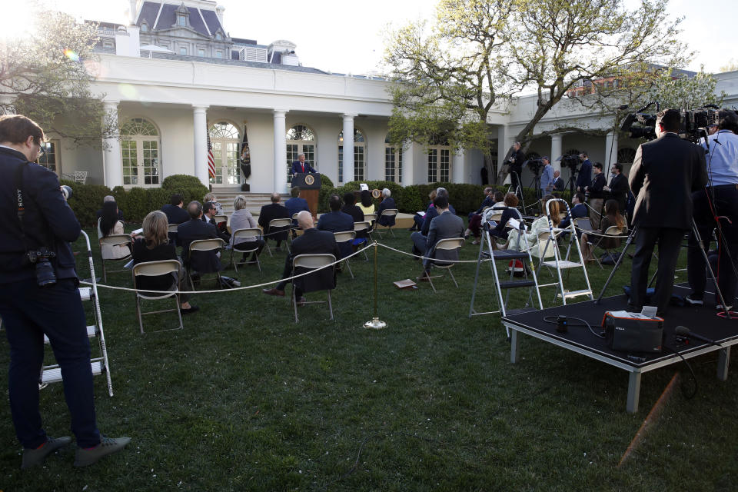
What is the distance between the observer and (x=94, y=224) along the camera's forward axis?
1435 cm

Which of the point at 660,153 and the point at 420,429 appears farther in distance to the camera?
the point at 660,153

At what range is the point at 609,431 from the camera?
3232mm

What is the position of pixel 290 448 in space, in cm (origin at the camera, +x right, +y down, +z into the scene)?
(-49, 127, 304)

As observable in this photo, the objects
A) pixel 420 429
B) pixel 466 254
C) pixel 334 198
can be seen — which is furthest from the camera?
pixel 466 254

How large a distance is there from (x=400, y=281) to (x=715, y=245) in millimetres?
8157

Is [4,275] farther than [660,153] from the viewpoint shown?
No

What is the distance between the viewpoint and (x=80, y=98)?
1376cm

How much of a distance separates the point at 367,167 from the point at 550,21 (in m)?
10.4

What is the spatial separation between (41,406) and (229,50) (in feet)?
193

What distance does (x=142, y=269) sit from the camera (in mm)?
5211

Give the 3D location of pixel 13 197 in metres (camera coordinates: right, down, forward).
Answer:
(-1.82, -0.25, 2.50)

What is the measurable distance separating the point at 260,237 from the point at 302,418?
5.22 m

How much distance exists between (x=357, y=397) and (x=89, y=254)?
2323 millimetres

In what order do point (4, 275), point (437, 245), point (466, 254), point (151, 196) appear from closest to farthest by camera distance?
point (4, 275)
point (437, 245)
point (466, 254)
point (151, 196)

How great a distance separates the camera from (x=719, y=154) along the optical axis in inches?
186

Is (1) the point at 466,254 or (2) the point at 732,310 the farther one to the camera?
(1) the point at 466,254

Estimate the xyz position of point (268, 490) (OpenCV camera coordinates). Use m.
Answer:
(-0.55, 1.33, 2.66)

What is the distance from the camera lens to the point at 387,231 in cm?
1357

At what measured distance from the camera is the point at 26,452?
2801mm

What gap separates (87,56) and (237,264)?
1021 centimetres

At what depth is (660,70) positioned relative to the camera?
1599 centimetres

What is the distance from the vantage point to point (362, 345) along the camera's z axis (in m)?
4.82
